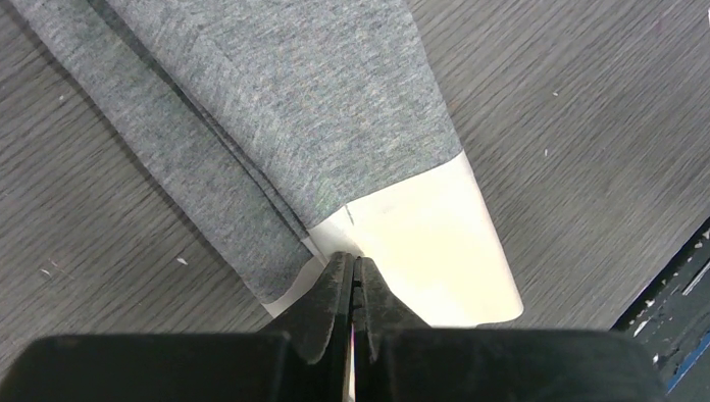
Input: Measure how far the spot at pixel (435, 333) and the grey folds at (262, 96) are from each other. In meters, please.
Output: They're about 0.104 metres apart.
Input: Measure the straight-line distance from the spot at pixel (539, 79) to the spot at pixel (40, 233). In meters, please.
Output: approx 0.174 metres
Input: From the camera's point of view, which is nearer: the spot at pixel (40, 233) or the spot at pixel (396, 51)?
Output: Pretty sure it's the spot at pixel (40, 233).
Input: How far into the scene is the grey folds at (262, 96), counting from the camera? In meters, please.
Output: Depth: 0.125 metres.
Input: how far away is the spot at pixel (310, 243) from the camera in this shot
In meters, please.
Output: Looks like 0.142 metres.
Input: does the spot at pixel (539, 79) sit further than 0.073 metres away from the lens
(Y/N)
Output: Y
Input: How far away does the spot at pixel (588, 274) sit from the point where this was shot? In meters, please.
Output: 0.206 metres, roughly.
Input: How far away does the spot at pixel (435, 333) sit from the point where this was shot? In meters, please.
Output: I'd estimate 0.034 metres.
